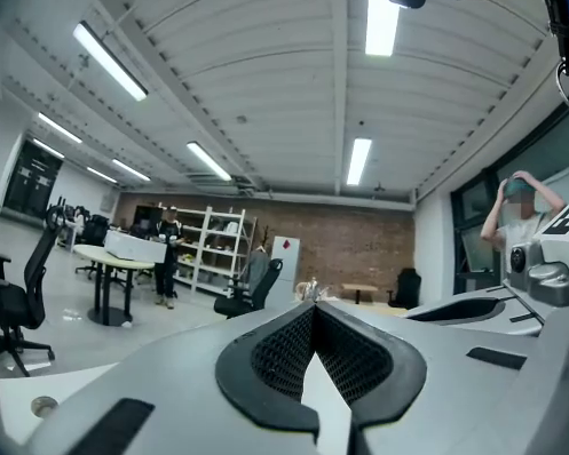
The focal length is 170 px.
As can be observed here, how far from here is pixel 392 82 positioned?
3.820 feet

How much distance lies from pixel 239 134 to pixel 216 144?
0.408m

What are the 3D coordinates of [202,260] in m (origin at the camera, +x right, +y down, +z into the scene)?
(-2.062, 0.819, 4.202)

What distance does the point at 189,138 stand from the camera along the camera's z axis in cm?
286.8

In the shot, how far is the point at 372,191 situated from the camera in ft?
11.918

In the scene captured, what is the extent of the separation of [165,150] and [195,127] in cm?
179.0

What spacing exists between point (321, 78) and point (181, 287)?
15.120ft

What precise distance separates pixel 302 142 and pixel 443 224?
109.72 inches

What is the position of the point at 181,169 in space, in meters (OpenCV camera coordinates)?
(-2.657, -1.422, 4.045)

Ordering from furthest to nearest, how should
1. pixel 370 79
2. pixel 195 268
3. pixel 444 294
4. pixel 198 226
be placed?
pixel 198 226
pixel 195 268
pixel 444 294
pixel 370 79

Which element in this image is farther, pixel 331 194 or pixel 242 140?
pixel 331 194

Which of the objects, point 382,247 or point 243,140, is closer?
point 243,140

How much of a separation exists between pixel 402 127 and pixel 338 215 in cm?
242.6

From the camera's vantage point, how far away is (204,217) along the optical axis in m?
4.513

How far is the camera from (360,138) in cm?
169.8

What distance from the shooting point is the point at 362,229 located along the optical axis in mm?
3670

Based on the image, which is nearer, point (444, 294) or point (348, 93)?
point (348, 93)

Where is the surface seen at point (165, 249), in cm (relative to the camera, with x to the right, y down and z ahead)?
(-157.0, 30.4, 211.0)

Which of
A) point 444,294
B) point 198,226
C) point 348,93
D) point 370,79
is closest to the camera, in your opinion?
point 370,79

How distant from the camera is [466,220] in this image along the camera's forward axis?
1918 mm

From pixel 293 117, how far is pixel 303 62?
79.1cm

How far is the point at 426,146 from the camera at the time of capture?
183.1cm

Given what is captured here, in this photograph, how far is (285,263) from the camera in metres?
3.395
